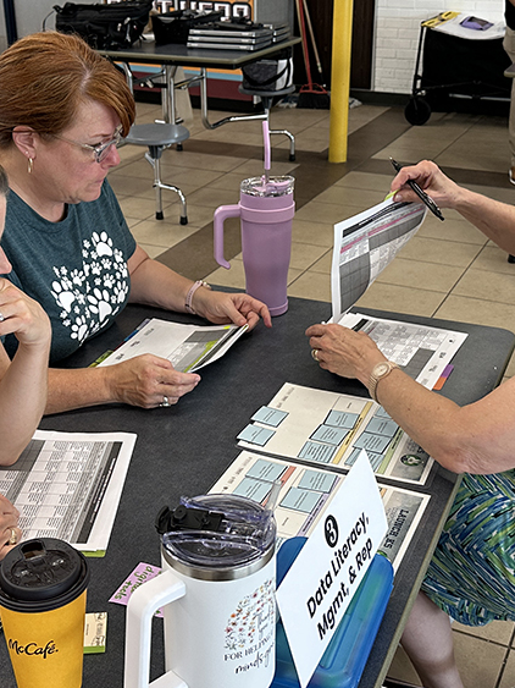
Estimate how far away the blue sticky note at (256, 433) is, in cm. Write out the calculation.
Edges: (237, 439), (275, 431)
Physical size ≈ 6.4 cm
Size in the image = √((275 − 237)² + (439 − 431)²) = 39 px
Focal length ≈ 910 px
Depth = focal length × physical size ÷ size in the image = 910 × 6.4 ÷ 39 = 149.3 cm
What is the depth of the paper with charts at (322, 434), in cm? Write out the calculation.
Edges: (247, 425), (432, 464)
Physical size ≈ 31.2 cm
Size in the image = √((432 − 247)² + (464 − 425)²) = 189 px
Depth = focal length × physical size ÷ size in the image = 910 × 31.2 ÷ 189 = 150.2 cm
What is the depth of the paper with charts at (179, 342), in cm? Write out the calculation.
Edges: (93, 364), (247, 326)
Physical size ≈ 32.0 cm
Size in the image = √((247 − 93)² + (364 − 326)²) = 159 px
Depth = focal length × physical size ÷ size in the image = 910 × 32.0 ÷ 159 = 183.1 cm
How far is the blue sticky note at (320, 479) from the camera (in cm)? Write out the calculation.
Edges: (301, 477), (335, 484)
Physical size ≈ 5.1 cm
Size in the image = √((335 − 301)² + (484 − 477)²) = 35 px
Depth = focal length × physical size ÷ size in the image = 910 × 5.1 ÷ 35 = 132.6 cm
